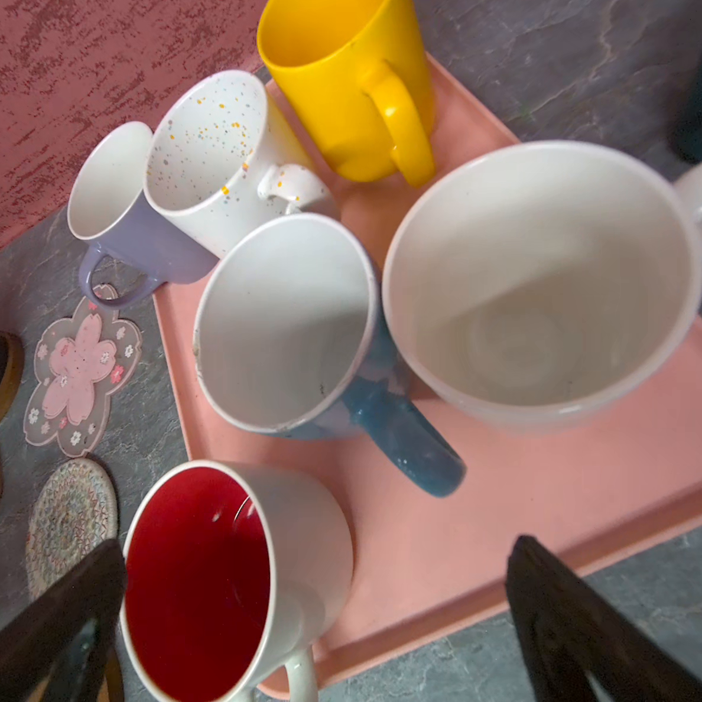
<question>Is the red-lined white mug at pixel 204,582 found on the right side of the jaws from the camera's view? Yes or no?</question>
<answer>no</answer>
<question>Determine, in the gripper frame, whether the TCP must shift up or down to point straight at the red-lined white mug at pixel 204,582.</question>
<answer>down</answer>
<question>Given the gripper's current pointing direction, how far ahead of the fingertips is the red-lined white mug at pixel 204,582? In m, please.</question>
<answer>approximately 0.072m</answer>
